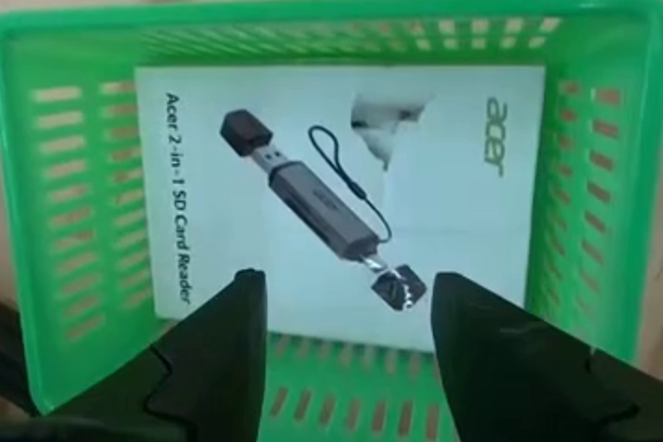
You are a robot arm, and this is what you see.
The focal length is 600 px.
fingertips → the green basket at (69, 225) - 9.5 cm.
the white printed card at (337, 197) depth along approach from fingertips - 6.4 cm.
